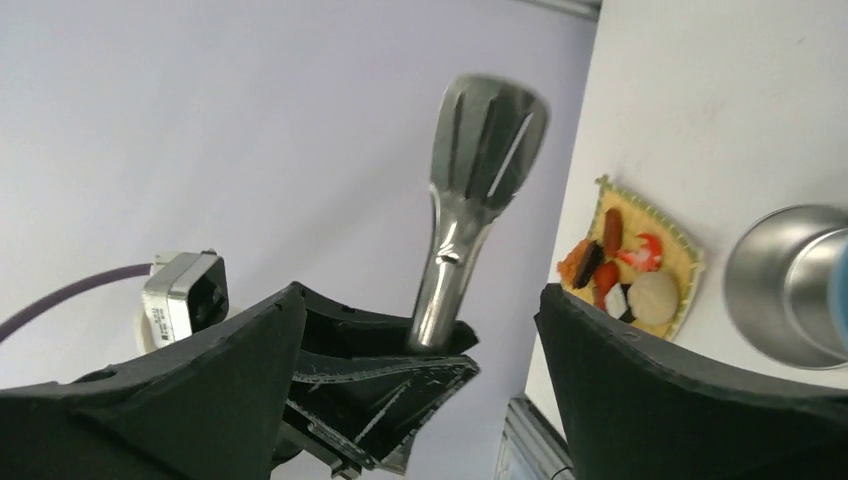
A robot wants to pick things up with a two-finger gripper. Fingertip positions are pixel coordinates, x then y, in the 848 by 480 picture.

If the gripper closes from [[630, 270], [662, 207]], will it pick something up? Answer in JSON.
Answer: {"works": true}

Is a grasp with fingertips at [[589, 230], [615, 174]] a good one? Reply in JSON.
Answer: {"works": false, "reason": "slips"}

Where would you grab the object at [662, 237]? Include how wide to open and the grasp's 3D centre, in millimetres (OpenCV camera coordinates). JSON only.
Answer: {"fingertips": [[630, 270], [663, 207]], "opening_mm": 90, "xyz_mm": [275, -5, 533]}

